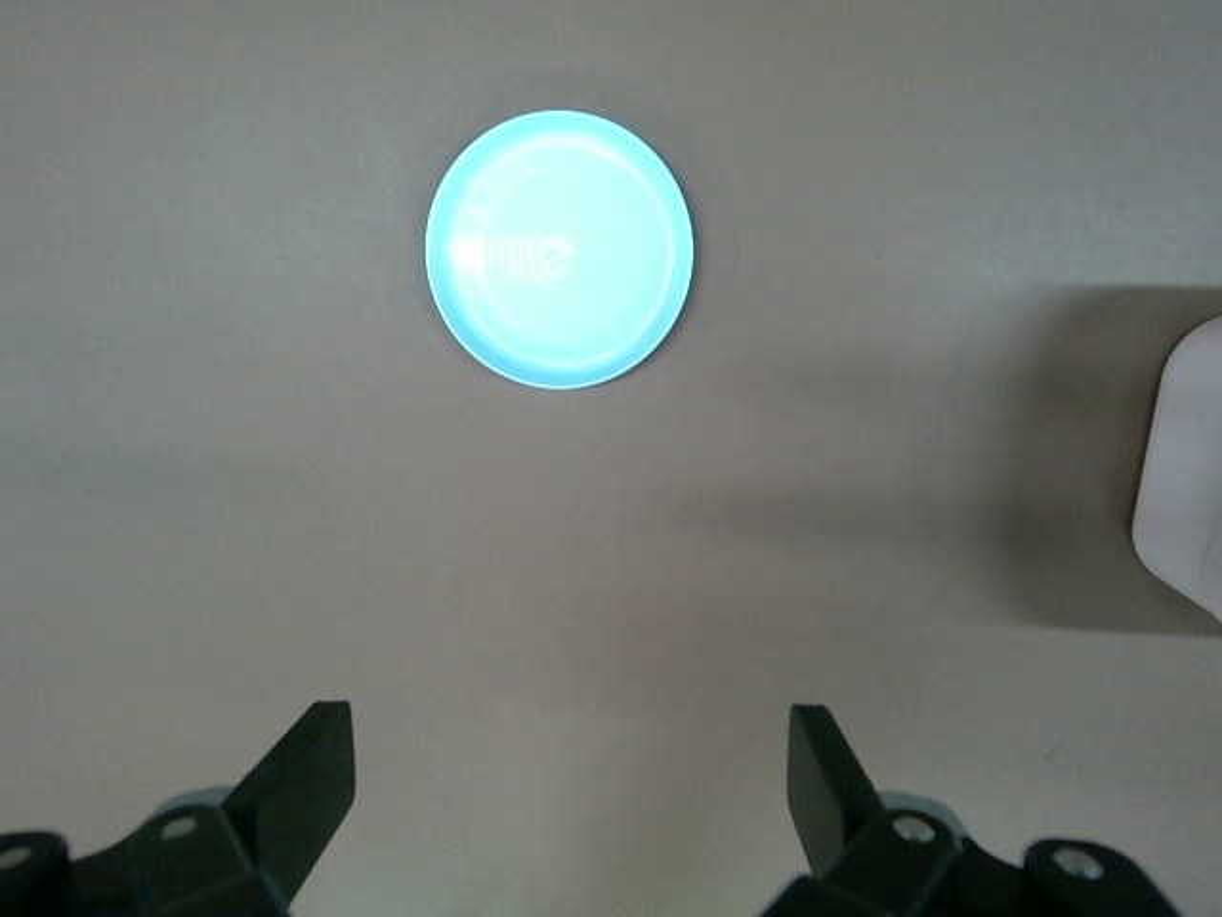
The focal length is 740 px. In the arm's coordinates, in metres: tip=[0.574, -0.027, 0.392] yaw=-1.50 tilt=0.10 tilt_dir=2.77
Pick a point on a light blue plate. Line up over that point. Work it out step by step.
Light blue plate: at (558, 239)
Where the gripper would land: (627, 453)
Offset right in the picture ≈ -0.045 m
Offset up in the picture ≈ 0.155 m
Picture right, in the arm's axes = (cos(yaw), sin(yaw)) = (cos(-1.50), sin(-1.50)) = (0.071, -0.997)
Picture up, in the arm's axes = (-sin(yaw), cos(yaw)) = (0.997, 0.071)
Move = offset right * picture right + offset up * picture up = -0.045 * (0.071, -0.997) + 0.155 * (0.997, 0.071) = (0.151, 0.056) m
Target = tip + move = (0.574, -0.027) + (0.151, 0.056) = (0.725, 0.029) m
Length of the move = sqrt(0.151^2 + 0.056^2) = 0.161 m
Lined up to begin with (within 0.02 m)? 0.161 >= 0.02, so no
